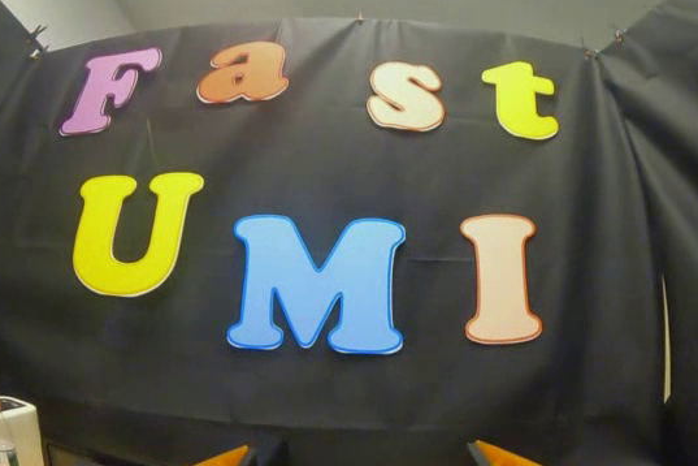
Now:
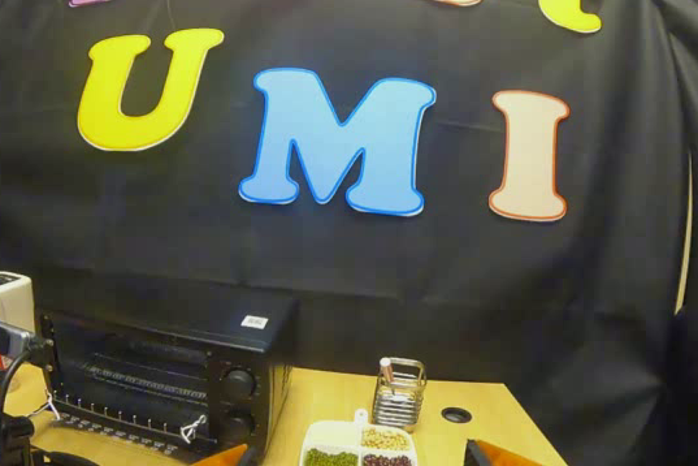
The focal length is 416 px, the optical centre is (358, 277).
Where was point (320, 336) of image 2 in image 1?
out of view
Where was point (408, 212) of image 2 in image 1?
[389, 350]
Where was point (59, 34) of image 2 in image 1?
[51, 164]
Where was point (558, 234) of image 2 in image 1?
[536, 352]
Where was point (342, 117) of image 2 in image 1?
[318, 263]
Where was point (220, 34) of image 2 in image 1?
[200, 179]
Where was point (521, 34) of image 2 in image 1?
[482, 152]
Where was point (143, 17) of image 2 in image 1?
[129, 155]
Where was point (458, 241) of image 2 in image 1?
[439, 372]
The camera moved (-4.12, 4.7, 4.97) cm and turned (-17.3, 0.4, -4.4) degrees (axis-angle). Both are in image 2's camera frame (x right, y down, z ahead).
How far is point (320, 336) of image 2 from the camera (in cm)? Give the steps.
Match in image 1: out of view, so can't triangulate
Depth by eye ≈ 74.9 cm
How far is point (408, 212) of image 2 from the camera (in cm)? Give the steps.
Match in image 1: (389, 350)
Lens distortion: too large to triangulate
Depth by eye ≈ 71.6 cm
